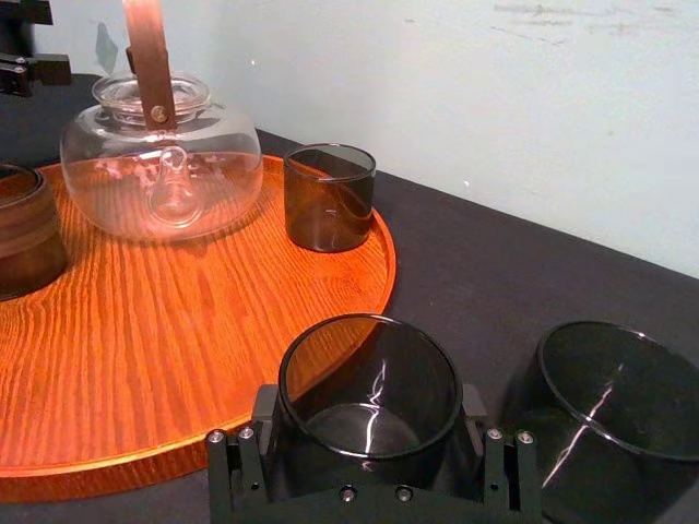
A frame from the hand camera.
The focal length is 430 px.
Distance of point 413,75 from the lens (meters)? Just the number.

0.402

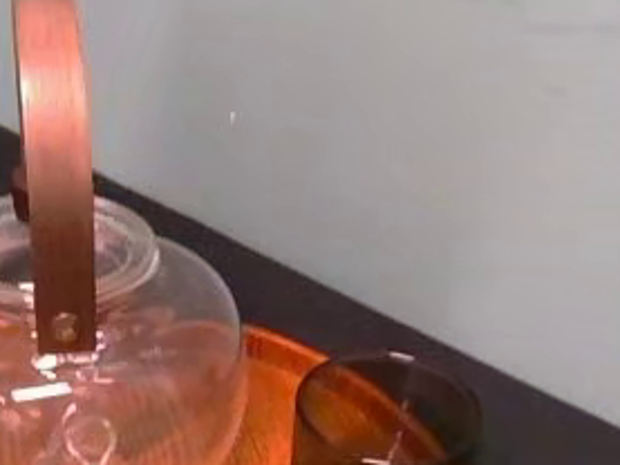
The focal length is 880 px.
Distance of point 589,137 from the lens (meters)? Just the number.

0.394

